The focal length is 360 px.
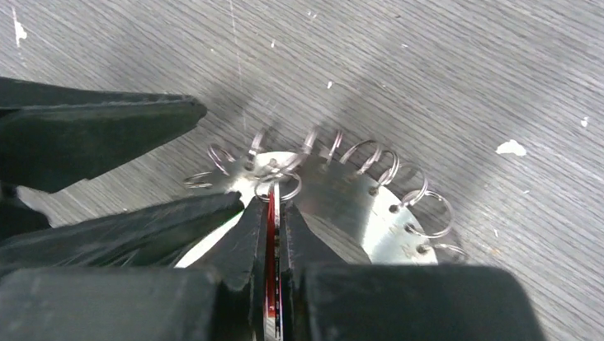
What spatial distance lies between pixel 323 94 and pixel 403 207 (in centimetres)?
6.5

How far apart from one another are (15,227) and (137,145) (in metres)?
0.052

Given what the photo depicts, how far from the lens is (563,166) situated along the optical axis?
0.152 m

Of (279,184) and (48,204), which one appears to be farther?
(48,204)

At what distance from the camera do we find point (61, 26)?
20.2 centimetres

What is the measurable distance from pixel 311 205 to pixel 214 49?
0.307 ft

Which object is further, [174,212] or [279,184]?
[279,184]

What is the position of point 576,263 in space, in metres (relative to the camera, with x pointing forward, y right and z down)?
(0.156, 0.115, 0.039)

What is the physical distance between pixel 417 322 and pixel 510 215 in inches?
5.92

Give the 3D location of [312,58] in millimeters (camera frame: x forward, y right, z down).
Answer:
(169, 5, -53)

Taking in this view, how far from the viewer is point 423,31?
0.156 m

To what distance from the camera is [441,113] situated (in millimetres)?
160

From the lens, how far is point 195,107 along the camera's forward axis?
0.442 ft

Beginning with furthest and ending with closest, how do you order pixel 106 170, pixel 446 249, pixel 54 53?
pixel 54 53
pixel 446 249
pixel 106 170

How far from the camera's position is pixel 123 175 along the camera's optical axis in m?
0.206

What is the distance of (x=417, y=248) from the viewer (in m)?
0.170

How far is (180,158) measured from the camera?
19.5 cm

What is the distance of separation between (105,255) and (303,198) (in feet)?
0.335

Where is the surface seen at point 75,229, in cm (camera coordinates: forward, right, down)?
(9.2, -6.1, 1.6)

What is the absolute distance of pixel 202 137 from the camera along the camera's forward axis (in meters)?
0.189

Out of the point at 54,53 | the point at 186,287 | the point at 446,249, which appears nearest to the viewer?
the point at 186,287

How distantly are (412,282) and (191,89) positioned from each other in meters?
0.176

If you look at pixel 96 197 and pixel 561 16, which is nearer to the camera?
pixel 561 16
